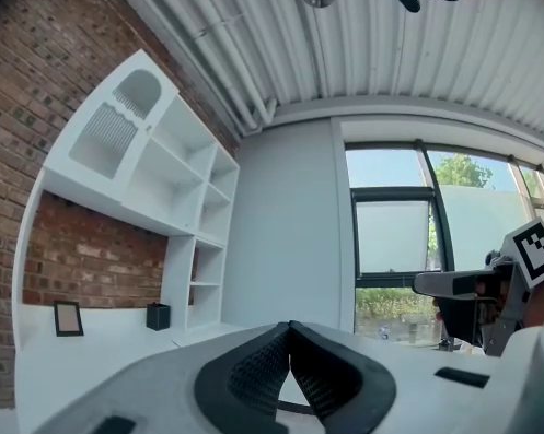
the point at column 299, row 271 z distance from camera (mm): 1149
the point at column 348, row 300 z distance from camera (mm): 954
the point at column 263, row 210 z distance from camera (mm): 1456
the point at column 406, row 307 z distance from camera (mm): 1023
